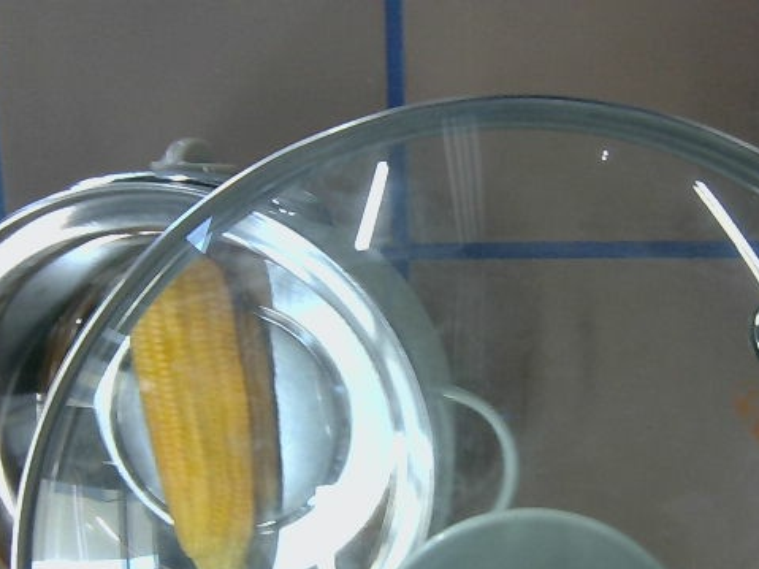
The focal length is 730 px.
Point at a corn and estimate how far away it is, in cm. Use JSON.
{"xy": [189, 360], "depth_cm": 27.9}
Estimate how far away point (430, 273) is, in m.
0.388
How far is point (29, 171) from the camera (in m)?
0.447
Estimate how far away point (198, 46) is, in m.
0.434
